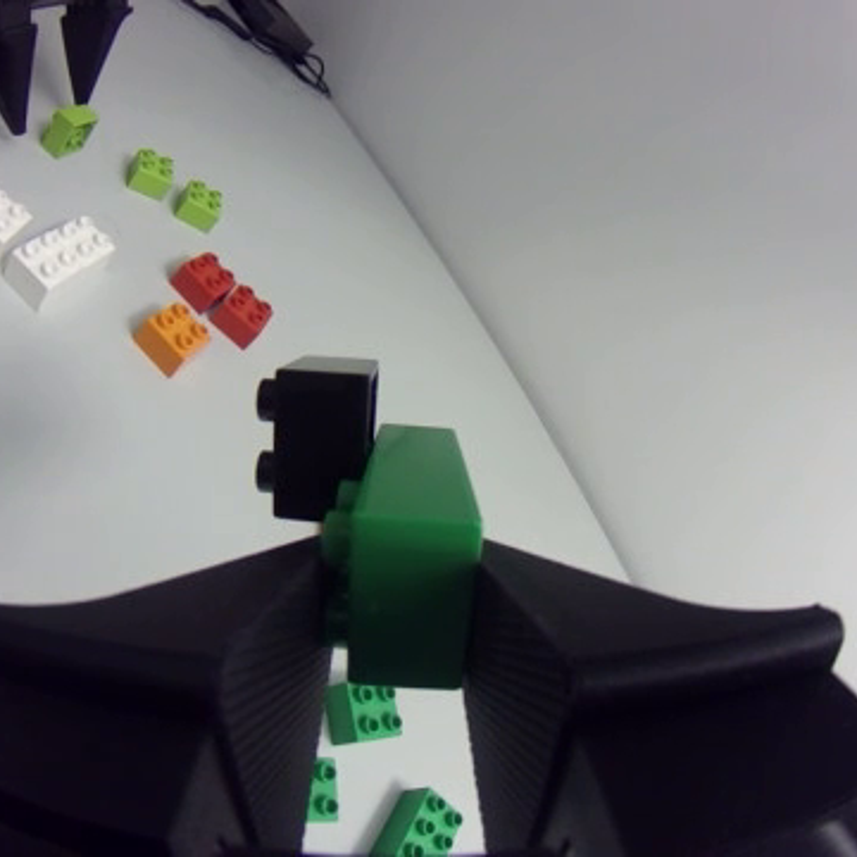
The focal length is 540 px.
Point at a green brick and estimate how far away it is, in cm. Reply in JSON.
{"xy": [405, 560], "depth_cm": 7.7}
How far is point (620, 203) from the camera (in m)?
0.673
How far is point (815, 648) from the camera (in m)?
0.036
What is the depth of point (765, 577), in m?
0.588
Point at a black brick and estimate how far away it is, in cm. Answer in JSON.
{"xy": [322, 434], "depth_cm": 10.6}
